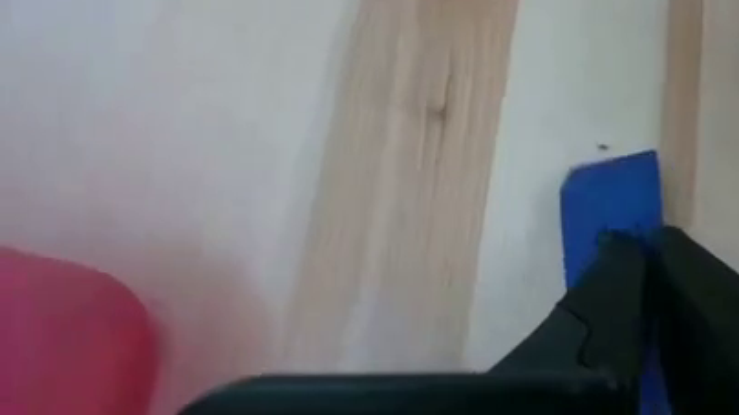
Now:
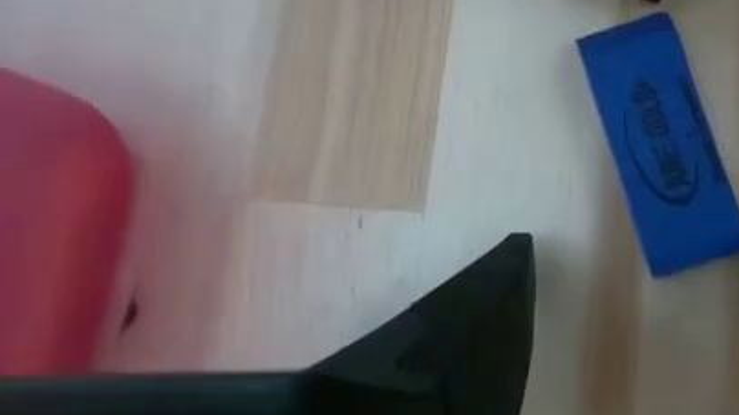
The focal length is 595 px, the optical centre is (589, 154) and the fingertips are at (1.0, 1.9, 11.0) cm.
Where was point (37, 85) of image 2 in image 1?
[46, 261]
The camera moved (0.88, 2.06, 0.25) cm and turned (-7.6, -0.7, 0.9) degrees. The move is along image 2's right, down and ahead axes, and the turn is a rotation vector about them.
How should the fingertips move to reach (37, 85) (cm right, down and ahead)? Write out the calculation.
Same point in image 1: (46, 261)
Lens distortion: small
Corrected for the turn = (46, 261) rotated by (7.6, 0.7, -0.9) degrees = (69, 188)
Parallax in y = 188 - 85 = 103 px
Pixels from centre = 188 - 154 = 34 px
Depth = (focal length * move down - pixels from centre * move ahead) / parallax = (595 * 2.06 - 34 * 0.25) / 103 = (1225.7 - 8.5) / 103 = 1217.2 / 103 = 11.8 cm
Right of the camera: about -11.1 cm
Down from the camera: about -1.4 cm
Offset = (right, down, depth) - fingertips = (-11.1, -1.4, 11.8) - (1.0, 1.9, 11.0) = (-12.1, -3.3, 0.8) cm
Between the fingers? no
